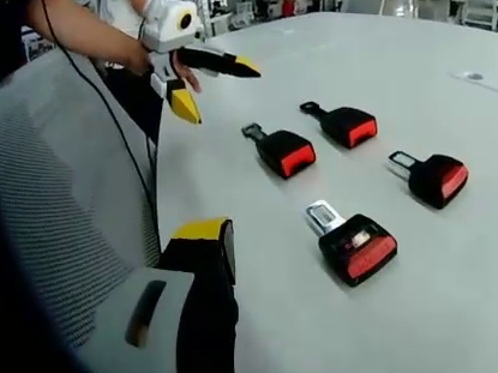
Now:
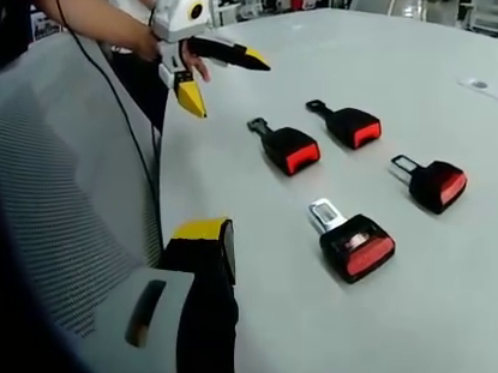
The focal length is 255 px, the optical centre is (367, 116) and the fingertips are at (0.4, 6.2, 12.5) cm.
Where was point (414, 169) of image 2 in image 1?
[412, 164]
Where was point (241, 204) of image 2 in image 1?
[238, 209]
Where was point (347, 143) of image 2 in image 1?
[342, 142]
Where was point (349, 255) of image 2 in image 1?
[350, 257]
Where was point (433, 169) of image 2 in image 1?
[432, 163]
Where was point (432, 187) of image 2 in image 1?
[433, 181]
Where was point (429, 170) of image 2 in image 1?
[427, 165]
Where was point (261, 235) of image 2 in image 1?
[259, 240]
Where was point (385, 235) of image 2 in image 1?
[386, 234]
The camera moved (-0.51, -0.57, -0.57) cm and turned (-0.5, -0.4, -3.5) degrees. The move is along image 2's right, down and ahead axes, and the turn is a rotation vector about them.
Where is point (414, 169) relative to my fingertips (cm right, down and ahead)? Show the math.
Match in image 1: (412, 164)
Lens distortion: small
With the camera's turn undone = (412, 164) rotated by (0.5, 0.4, 3.5) degrees = (411, 164)
Parallax in y = 164 - 169 = -5 px, too small to triangulate
Depth by eye ~ 28.2 cm
Right of the camera ~ 5.3 cm
Down from the camera ~ 6.0 cm
Offset = (right, down, depth) - fingertips = (5.3, 6.0, 28.2) - (0.4, 6.2, 12.5) = (4.9, -0.2, 15.7) cm
Would closing now pinch that exact spot? no
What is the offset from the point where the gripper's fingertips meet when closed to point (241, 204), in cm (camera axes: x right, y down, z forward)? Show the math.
Match in image 1: (238, 209)
Lens distortion: too large to triangulate
Depth by eye ~ 24.7 cm
Right of the camera ~ -14.0 cm
Down from the camera ~ 9.8 cm
Offset = (right, down, depth) - fingertips = (-14.0, 9.8, 24.7) - (0.4, 6.2, 12.5) = (-14.4, 3.6, 12.2) cm
Would closing now pinch that exact spot? no
